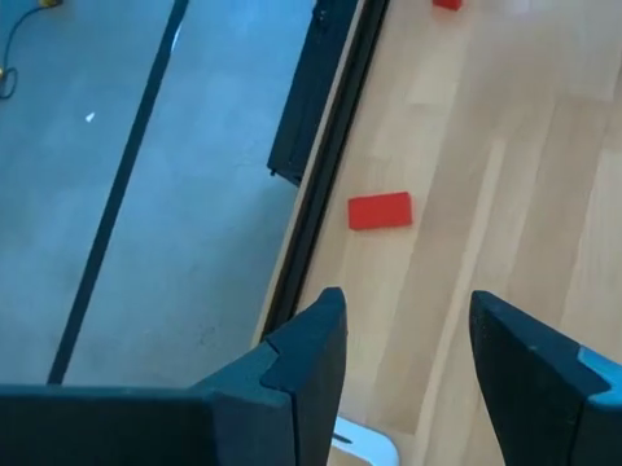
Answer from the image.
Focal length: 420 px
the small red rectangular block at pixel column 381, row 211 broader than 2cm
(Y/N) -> Y
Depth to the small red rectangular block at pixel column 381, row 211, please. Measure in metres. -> 0.406
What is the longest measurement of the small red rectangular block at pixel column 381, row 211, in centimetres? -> 6.1
